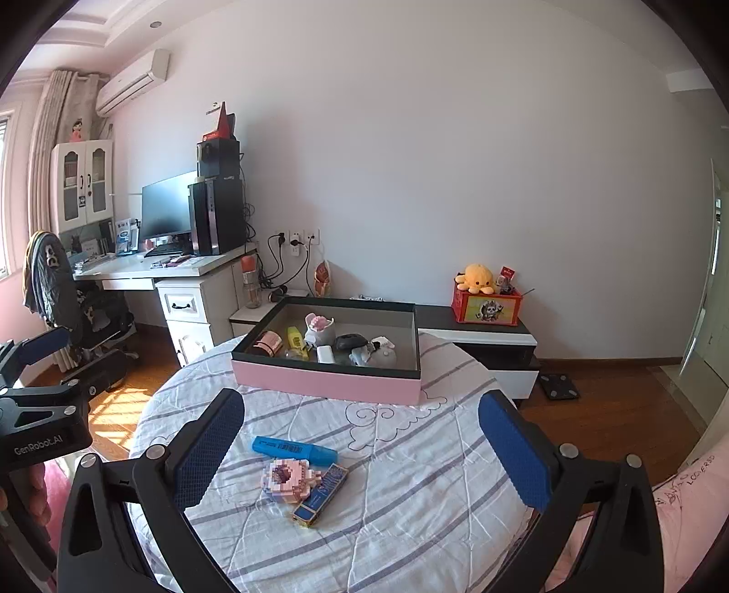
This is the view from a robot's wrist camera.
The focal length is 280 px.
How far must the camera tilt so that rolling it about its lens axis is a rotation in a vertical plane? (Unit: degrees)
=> 21
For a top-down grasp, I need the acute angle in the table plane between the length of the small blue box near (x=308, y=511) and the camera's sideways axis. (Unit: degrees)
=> 63
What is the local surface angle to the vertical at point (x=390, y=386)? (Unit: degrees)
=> 4
